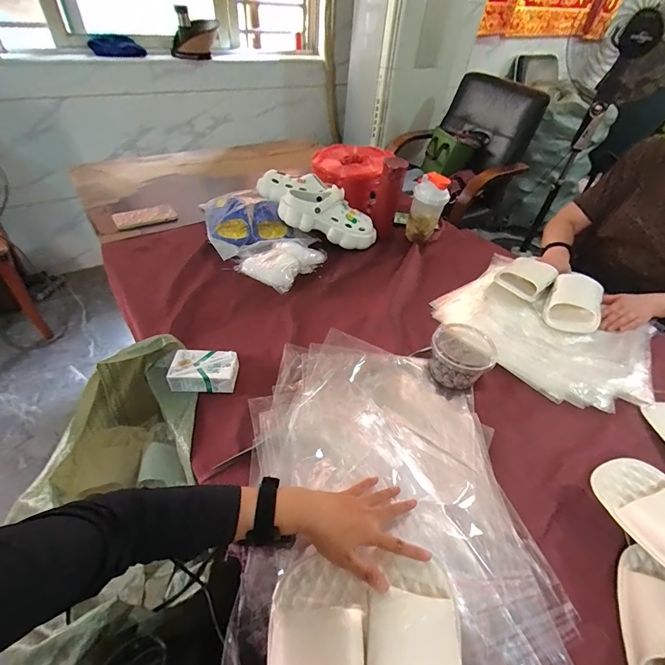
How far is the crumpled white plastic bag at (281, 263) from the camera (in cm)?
90.6
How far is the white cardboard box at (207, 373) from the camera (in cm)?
65.6
